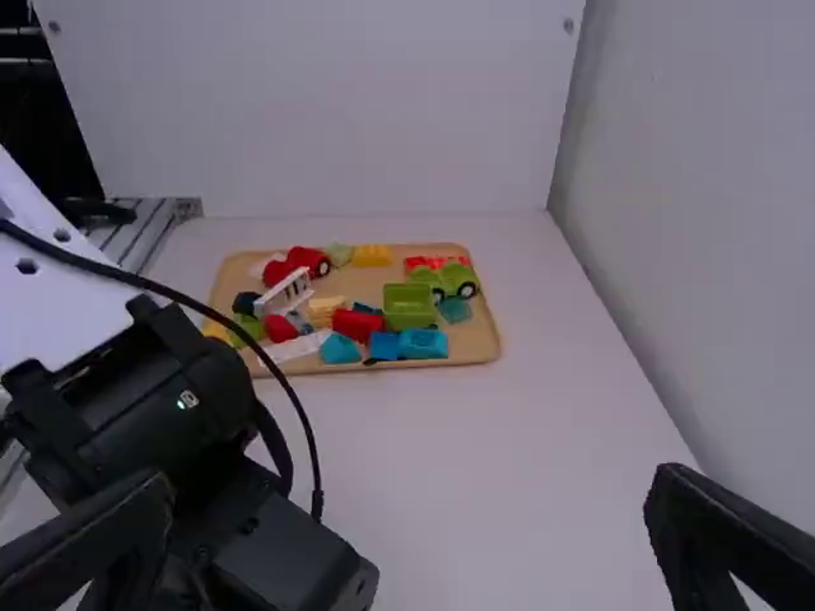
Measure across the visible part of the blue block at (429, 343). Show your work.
Physical span ≈ 5.9 cm
Edges: (399, 343), (447, 343)
Span in pixels = 447 - 399 = 48 px
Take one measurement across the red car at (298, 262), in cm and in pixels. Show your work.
Physical span ≈ 9.2 cm
Edges: (263, 270), (327, 257)
Span in pixels = √((327 - 263)² + (270 - 257)²) = 65 px
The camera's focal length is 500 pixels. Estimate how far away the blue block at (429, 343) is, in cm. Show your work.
Depth = focal length · physical span / span in pixels = 500 · 5.9 / 48 = 61.5 cm
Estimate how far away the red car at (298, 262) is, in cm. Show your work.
Depth = focal length · physical span / span in pixels = 500 · 9.2 / 65 = 70.8 cm
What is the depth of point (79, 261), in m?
0.189
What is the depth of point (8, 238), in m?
0.180
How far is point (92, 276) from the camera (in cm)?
19.3
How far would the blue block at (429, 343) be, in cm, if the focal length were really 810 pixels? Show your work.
Depth = focal length · physical span / span in pixels = 810 · 5.9 / 48 = 99.6 cm
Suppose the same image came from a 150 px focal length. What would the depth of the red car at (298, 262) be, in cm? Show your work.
Depth = focal length · physical span / span in pixels = 150 · 9.2 / 65 = 21.2 cm
